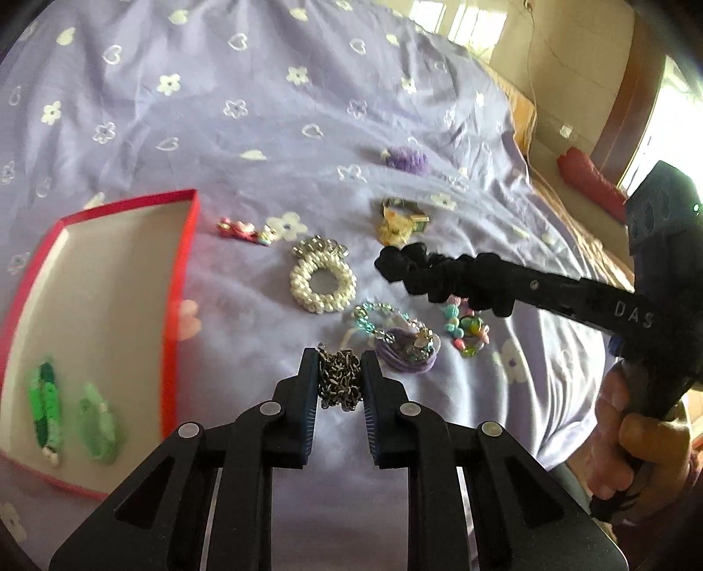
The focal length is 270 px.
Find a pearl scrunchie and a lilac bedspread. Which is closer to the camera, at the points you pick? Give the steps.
Pearl scrunchie: at (316, 252), depth ≈ 24.6 cm
Lilac bedspread: at (272, 108), depth ≈ 40.7 cm
Comparison: 24.6 < 40.7
Answer: pearl scrunchie
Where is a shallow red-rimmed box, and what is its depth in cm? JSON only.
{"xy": [121, 258], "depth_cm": 20.7}
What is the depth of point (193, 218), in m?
0.236
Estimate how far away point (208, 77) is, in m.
0.332
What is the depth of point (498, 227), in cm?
37.4
